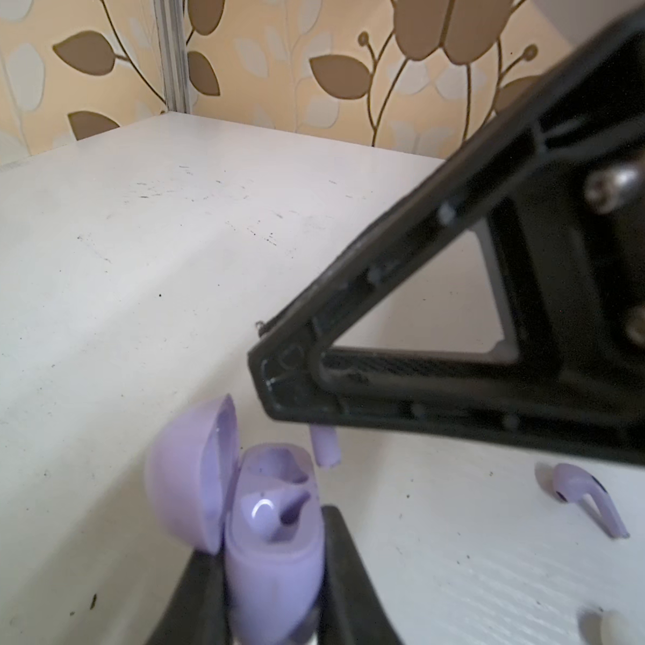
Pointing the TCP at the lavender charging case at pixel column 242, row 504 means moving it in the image up.
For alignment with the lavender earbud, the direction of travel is right.
